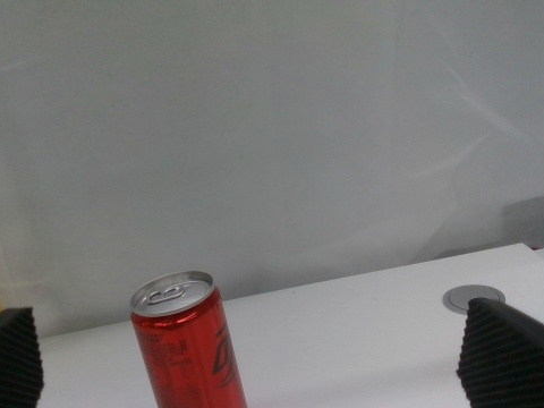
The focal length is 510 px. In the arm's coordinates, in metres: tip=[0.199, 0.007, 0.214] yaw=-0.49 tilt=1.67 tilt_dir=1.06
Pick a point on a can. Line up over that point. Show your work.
Can: pixel (187, 341)
Spot straight below the gripper: below the image
Error right in the image ≈ -0.049 m
Error up in the image ≈ 0.158 m
Image right, in the arm's axes = (cos(yaw), sin(yaw)) = (cos(-0.49), sin(-0.49)) = (0.882, -0.471)
Image up, in the arm's axes = (-sin(yaw), cos(yaw)) = (0.471, 0.882)
Move = error right × image right + error up × image up = -0.049 × (0.882, -0.471) + 0.158 × (0.471, 0.882) = (0.031, 0.162) m
New position = tip + move = (0.199, 0.007) + (0.031, 0.162) = (0.230, 0.169) m
Distance to move = √(0.031² + 0.162²) = 0.165 m
Already lined up (within 0.02 m)? 0.165 ≥ 0.02, so no
